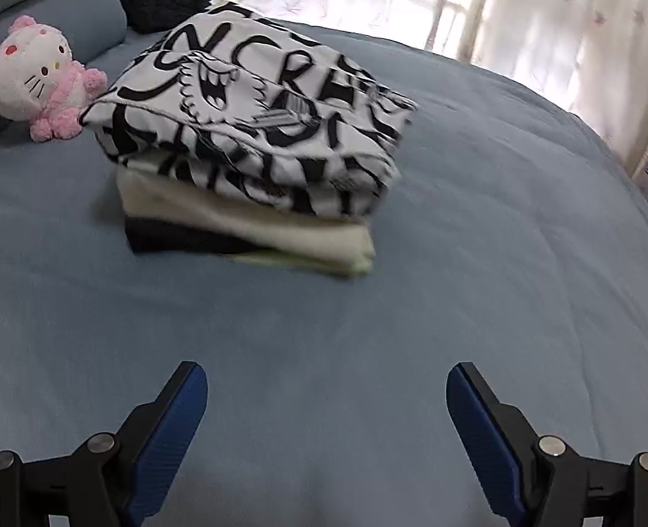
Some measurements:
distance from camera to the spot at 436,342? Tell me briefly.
It's roughly 0.331 m from the lens.

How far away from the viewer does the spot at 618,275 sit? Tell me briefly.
Depth: 0.487 m.

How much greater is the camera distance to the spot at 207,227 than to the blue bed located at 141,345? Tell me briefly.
0.057 m farther.

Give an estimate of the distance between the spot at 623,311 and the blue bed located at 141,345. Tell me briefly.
0.614 m or so.

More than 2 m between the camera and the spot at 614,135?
No

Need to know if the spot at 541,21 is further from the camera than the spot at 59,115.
Yes

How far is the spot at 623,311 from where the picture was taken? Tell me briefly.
Roughly 0.430 m.

